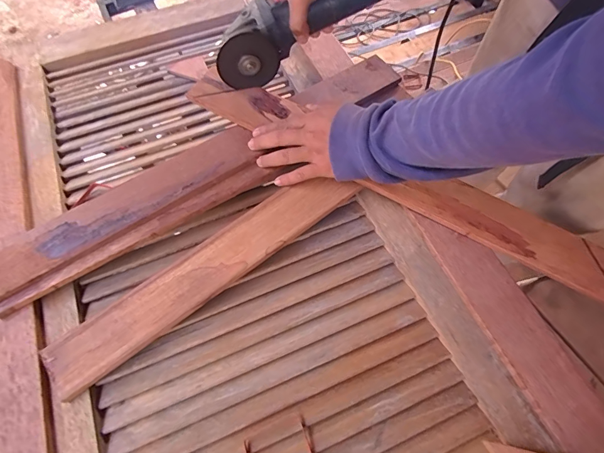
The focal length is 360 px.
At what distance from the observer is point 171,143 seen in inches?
22.34

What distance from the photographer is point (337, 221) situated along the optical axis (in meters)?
0.499

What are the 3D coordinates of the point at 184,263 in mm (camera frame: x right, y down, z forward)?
(-142, 45, 442)

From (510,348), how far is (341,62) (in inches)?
19.08

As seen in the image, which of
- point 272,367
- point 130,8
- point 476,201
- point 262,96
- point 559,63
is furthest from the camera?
point 130,8

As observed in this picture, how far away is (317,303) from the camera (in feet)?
1.468

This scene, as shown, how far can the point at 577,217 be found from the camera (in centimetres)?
48.3

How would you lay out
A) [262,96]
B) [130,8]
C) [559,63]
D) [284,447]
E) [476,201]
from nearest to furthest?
[559,63] → [284,447] → [476,201] → [262,96] → [130,8]

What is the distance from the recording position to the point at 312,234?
19.33 inches

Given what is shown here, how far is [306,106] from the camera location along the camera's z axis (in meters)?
0.511

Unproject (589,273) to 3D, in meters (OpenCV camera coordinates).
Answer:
(0.343, 0.056, 0.434)

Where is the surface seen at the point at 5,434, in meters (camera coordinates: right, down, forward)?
(-0.296, 0.207, 0.363)

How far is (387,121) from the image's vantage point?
38.8cm

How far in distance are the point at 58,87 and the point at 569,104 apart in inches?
28.70

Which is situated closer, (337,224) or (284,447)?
(284,447)

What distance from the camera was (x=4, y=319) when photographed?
1.363 feet

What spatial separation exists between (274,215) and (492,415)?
1.072ft

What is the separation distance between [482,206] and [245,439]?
38.8cm

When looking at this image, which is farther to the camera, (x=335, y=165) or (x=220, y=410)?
(x=335, y=165)

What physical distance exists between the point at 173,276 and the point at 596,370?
100.6cm

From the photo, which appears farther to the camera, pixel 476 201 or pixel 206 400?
pixel 476 201

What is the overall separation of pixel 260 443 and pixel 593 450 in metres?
0.322

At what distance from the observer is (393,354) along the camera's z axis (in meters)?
0.419
